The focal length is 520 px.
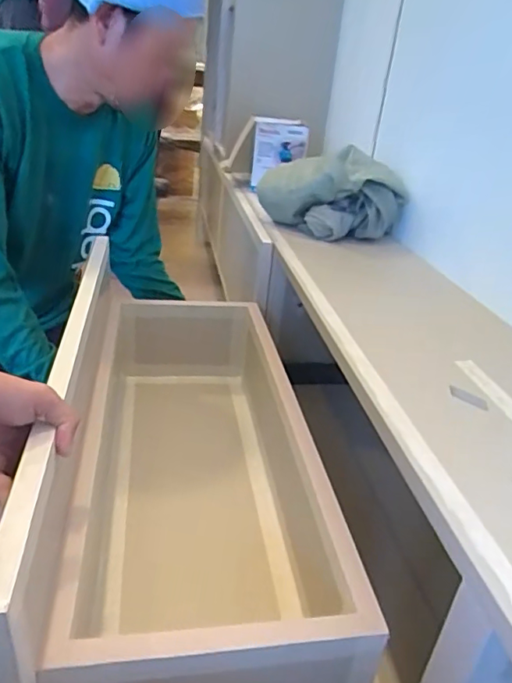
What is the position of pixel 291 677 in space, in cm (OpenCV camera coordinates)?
(2.9, 27.0, 42.1)

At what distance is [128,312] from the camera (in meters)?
0.93

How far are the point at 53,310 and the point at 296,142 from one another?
73.4 centimetres

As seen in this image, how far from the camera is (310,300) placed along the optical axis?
0.74 metres

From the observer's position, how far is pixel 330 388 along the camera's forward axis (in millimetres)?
1068

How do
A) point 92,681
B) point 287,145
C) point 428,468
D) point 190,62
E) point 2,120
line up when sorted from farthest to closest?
point 190,62, point 287,145, point 2,120, point 428,468, point 92,681

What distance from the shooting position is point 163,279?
3.619 ft

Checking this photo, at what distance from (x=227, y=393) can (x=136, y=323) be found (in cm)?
20.9

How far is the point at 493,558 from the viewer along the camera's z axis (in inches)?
14.06

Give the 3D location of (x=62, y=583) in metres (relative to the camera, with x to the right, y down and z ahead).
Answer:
(-0.159, 0.198, 0.430)

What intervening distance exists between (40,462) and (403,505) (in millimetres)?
614

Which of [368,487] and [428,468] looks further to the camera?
[368,487]

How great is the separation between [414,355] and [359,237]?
0.30m

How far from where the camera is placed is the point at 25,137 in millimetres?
808

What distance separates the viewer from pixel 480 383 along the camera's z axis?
58.2 centimetres

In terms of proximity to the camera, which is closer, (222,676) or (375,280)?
(222,676)

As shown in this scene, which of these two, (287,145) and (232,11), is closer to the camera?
(287,145)

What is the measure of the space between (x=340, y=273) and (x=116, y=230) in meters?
0.46

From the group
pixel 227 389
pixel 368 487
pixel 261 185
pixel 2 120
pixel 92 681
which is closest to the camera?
pixel 92 681

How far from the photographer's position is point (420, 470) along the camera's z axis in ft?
1.43

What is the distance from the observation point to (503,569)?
0.35 meters

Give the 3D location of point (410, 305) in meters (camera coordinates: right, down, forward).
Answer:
(0.287, -0.066, 0.974)

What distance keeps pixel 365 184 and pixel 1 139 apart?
0.61m
